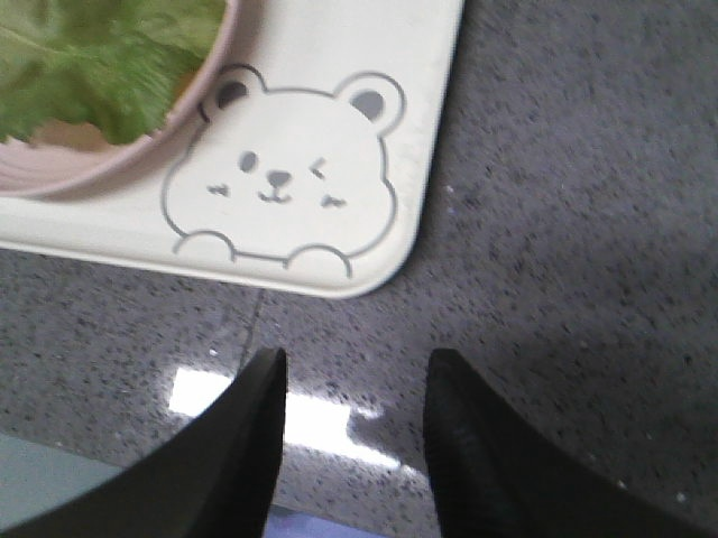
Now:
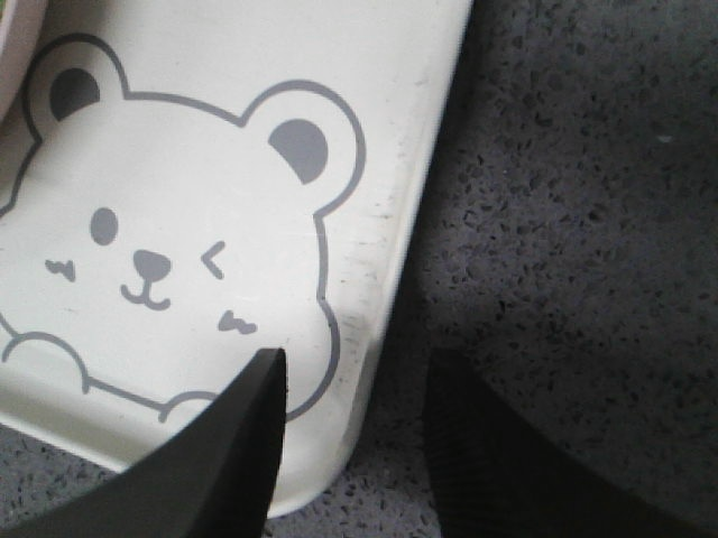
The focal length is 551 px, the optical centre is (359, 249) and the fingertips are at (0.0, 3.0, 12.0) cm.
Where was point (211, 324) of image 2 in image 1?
[318, 205]
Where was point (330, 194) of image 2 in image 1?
[387, 125]
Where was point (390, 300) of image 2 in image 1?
[426, 173]
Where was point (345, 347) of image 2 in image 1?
[400, 202]
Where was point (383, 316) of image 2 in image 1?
[422, 182]
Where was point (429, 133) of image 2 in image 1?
[441, 87]
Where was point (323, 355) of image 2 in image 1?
[387, 209]
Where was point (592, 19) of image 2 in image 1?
[519, 31]
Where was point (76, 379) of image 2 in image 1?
[227, 254]
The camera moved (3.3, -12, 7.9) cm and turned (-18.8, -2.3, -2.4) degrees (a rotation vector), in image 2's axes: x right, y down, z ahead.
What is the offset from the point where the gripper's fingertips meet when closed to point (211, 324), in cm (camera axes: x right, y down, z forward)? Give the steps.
Match in image 1: (318, 205)
Lens distortion: small
Corrected for the turn = (318, 205) rotated by (18.8, 2.3, 2.4) degrees = (344, 10)
Parallax in y = 10 - 324 = -314 px
Pixels from centre = 10 - 249 = -239 px
Depth = (focal length * move down - pixels from centre * move ahead) / parallax = (551 * (-12) - (-239) * 7.9) / (-314) = (-6612 - (-1888.1)) / (-314) = -4723.9 / (-314) = 15.0 cm
Right of the camera = (x - centre x) * depth / focal length = (211 - 359) * 15.0 / 551 = -4.0 cm
Down from the camera = (y - centre y) * depth / focal length = (324 - 249) * 15.0 / 551 = 2.0 cm
From the fingertips = (right, down, depth) - fingertips = (-4.0, 2.0, 15.0) - (0.0, 3.0, 12.0) = (-4.0, -1.0, 3.0) cm
If I closed now, would that point be between the fingertips? no
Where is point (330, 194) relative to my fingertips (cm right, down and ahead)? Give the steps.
Match in image 1: (387, 125)
Lens distortion: small
Corrected for the turn = (387, 125) rotated by (18.8, 2.3, 2.4) degrees = (425, -87)
Parallax in y = -87 - 194 = -281 px
Pixels from centre = -87 - 249 = -336 px
Depth = (focal length * move down - pixels from centre * move ahead) / parallax = (551 * (-12) - (-336) * 7.9) / (-281) = (-6612 - (-2654.4)) / (-281) = -3957.6 / (-281) = 14.1 cm
Right of the camera = (x - centre x) * depth / focal length = (330 - 359) * 14.1 / 551 = -0.7 cm
Down from the camera = (y - centre y) * depth / focal length = (194 - 249) * 14.1 / 551 = -1.4 cm
From the fingertips = (right, down, depth) - fingertips = (-0.7, -1.4, 14.1) - (0.0, 3.0, 12.0) = (-0.7, -4.4, 2.1) cm
If I closed now, would that point be between the fingertips? no
